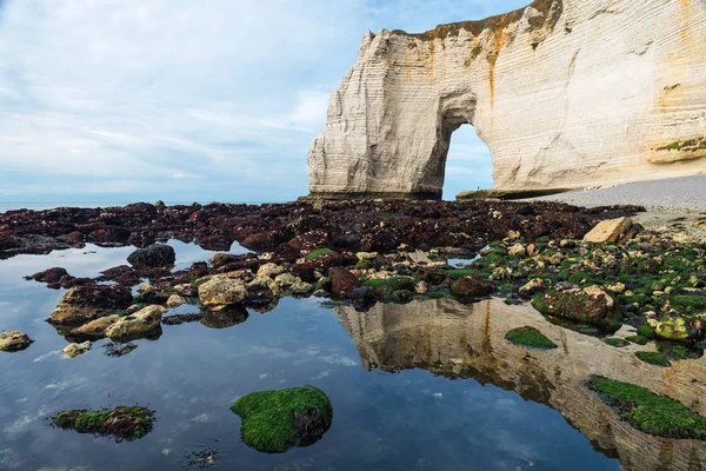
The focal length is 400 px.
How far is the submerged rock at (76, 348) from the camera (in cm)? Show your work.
Edge pixels: (63, 353), (91, 342)
True span ≈ 38.0 cm
Span in pixels = sqrt((91 - 63)^2 + (353 - 342)^2) = 30 px
Depth = focal length * true span / span in pixels = 400 * 38.0 / 30 = 506.7 cm
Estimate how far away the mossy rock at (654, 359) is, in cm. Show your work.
Edge pixels: (634, 354), (669, 361)
True span ≈ 38.9 cm
Span in pixels = sqrt((669 - 634)^2 + (361 - 354)^2) = 36 px
Depth = focal length * true span / span in pixels = 400 * 38.9 / 36 = 432.2 cm
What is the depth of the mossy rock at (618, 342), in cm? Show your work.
Edge pixels: (603, 340), (630, 344)
True span ≈ 32.1 cm
Span in pixels = sqrt((630 - 603)^2 + (344 - 340)^2) = 27 px
Depth = focal length * true span / span in pixels = 400 * 32.1 / 27 = 475.6 cm
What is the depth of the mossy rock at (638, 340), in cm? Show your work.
Edge pixels: (626, 337), (646, 343)
True span ≈ 25.2 cm
Span in pixels = sqrt((646 - 626)^2 + (343 - 337)^2) = 21 px
Depth = focal length * true span / span in pixels = 400 * 25.2 / 21 = 480.0 cm
